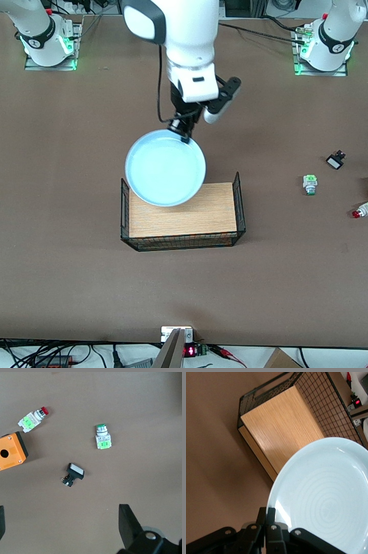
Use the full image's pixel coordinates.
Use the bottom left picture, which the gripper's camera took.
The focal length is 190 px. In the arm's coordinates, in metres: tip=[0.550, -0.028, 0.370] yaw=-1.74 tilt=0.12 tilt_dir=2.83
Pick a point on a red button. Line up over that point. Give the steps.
Red button: pixel (33, 418)
Where the gripper would land: (73, 430)
Error right in the image ≈ -0.103 m
Error up in the image ≈ 0.038 m
Image right, in the arm's axes = (cos(yaw), sin(yaw)) = (cos(-1.74), sin(-1.74)) = (-0.168, -0.986)
Image up, in the arm's axes = (-sin(yaw), cos(yaw)) = (0.986, -0.168)
Move = error right × image right + error up × image up = -0.103 × (-0.168, -0.986) + 0.038 × (0.986, -0.168) = (0.055, 0.095) m
Goal = tip + move = (0.550, -0.028) + (0.055, 0.095) = (0.605, 0.067) m
Length of the move = √(0.055² + 0.095²) = 0.110 m
Lined up already (within 0.02 m)? 0.110 ≥ 0.02, so no
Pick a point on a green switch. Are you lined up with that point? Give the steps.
Green switch: pixel (103, 437)
Where the gripper would land: (73, 430)
Error right in the image ≈ 0.079 m
Error up in the image ≈ -0.015 m
Image right, in the arm's axes = (cos(yaw), sin(yaw)) = (cos(-1.74), sin(-1.74)) = (-0.168, -0.986)
Image up, in the arm's axes = (-sin(yaw), cos(yaw)) = (0.986, -0.168)
Move = error right × image right + error up × image up = 0.079 × (-0.168, -0.986) + (-0.015) × (0.986, -0.168) = (-0.028, -0.075) m
Goal = tip + move = (0.550, -0.028) + (-0.028, -0.075) = (0.522, -0.103) m
Length of the move = √((-0.028)² + (-0.075)²) = 0.080 m
Lined up (within 0.02 m)? 0.080 ≥ 0.02, so no
